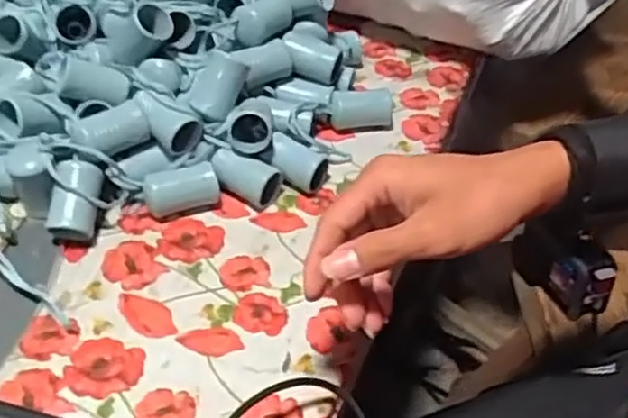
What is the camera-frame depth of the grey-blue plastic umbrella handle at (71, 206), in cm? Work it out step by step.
Edge pixels: (80, 160), (67, 240)
Physical size parallel to the image plane ≈ 6.6 cm
Size in the image = √((80 − 67)² + (240 − 160)²) = 81 px
Focal length ≈ 700 px
Distance = focal length × physical size / size in the image = 700 × 6.6 / 81 = 57.0 cm
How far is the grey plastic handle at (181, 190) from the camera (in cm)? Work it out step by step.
Edge pixels: (143, 198), (218, 179)
Physical size parallel to the image plane ≈ 6.6 cm
Size in the image = √((218 − 143)² + (198 − 179)²) = 77 px
Distance = focal length × physical size / size in the image = 700 × 6.6 / 77 = 60.0 cm
